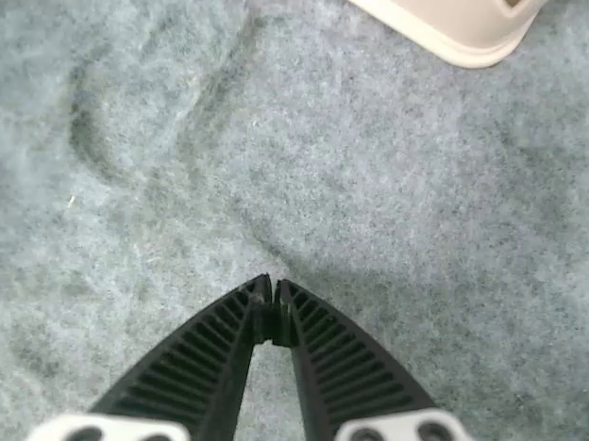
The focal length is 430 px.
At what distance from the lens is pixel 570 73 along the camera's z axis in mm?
147

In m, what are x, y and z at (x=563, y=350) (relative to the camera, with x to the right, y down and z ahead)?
(0.088, 0.043, 0.142)

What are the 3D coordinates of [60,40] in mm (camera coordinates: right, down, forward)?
(-79, -61, 144)

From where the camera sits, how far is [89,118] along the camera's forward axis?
142 millimetres

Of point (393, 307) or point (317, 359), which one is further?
point (393, 307)

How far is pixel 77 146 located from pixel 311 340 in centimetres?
10.0

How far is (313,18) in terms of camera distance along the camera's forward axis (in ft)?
0.482

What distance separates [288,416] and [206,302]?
4.4 centimetres

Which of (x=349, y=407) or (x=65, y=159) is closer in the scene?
(x=349, y=407)

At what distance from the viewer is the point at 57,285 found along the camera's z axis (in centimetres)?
13.8

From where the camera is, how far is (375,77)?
0.479ft

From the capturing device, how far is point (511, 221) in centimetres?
14.5

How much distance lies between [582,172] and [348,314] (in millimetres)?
93

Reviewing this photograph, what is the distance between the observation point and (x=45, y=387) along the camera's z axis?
13.5 centimetres

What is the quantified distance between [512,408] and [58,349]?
0.146 m

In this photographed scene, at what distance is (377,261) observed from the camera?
0.142 meters

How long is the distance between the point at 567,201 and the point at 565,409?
68 mm

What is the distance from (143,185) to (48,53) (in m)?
0.056

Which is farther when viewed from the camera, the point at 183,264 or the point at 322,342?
the point at 183,264

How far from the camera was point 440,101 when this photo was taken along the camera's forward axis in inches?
5.75

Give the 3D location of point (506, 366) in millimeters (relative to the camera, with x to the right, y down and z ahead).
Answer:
(69, 47, 141)
